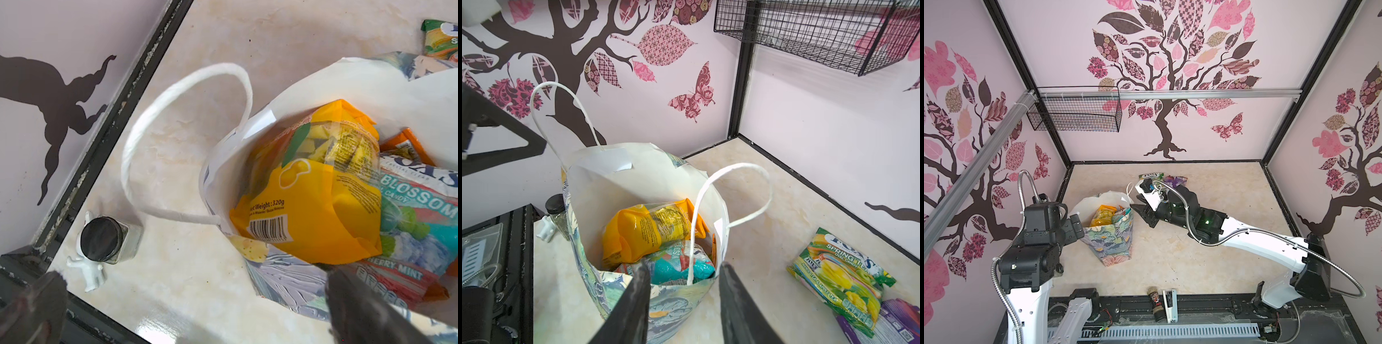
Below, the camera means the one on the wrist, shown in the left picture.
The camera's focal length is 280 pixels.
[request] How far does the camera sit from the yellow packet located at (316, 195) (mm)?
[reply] Roughly 229 millimetres.
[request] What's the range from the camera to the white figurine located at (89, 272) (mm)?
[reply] Roughly 358 millimetres.
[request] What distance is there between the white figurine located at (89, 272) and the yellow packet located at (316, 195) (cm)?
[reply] Roughly 30.0 centimetres.
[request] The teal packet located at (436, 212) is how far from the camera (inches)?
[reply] Roughly 9.6 inches.
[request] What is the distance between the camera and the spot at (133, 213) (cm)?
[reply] Roughly 40.2 centimetres.
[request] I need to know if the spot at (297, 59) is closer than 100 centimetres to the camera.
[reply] Yes.
